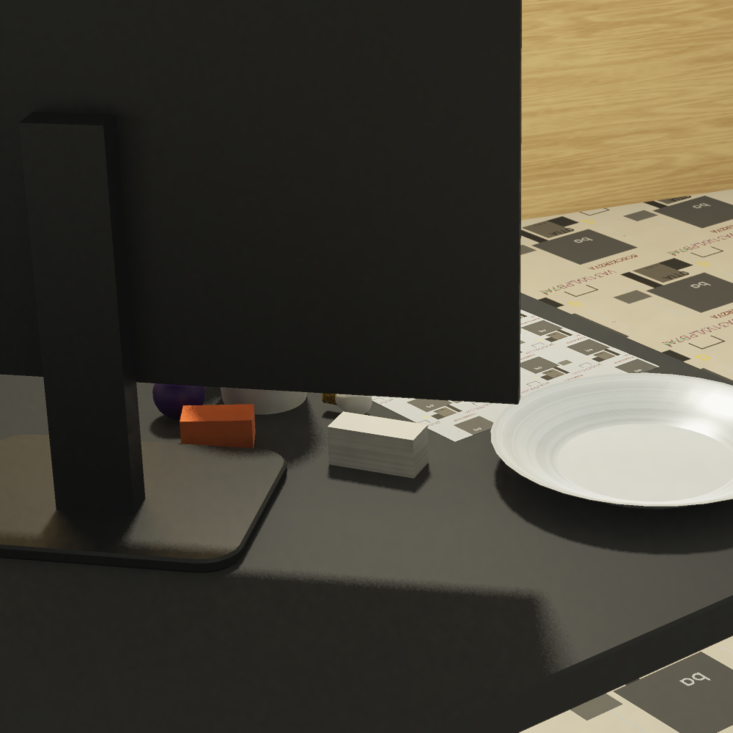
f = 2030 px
Input: Distance between the plate at pixel (624, 439) and the block at pixel (218, 425) please
Tell me briefly.
Output: Best guess: 29 cm.
Input: Measure the straight-line distance from the spot at pixel (725, 26) to the bulb at pixel (349, 402). Tell me briefly.
Output: About 290 cm apart.
Input: I'd like the distance from the camera to the block at pixel (218, 425). Answer in a sentence.
Output: It's 147 cm away.
Input: Give me the depth of the spot at pixel (181, 439). Tell me briefly.
Output: Roughly 147 cm from the viewpoint.
Input: How far is the plate at pixel (624, 439) from me, looking through this camera? Answer in a sentence.
Output: I'd estimate 146 cm.
Input: What is the Euclidean distance between the spot at pixel (206, 443) and the spot at pixel (181, 439)? Answer in a sentence.
Output: That's roughly 2 cm.
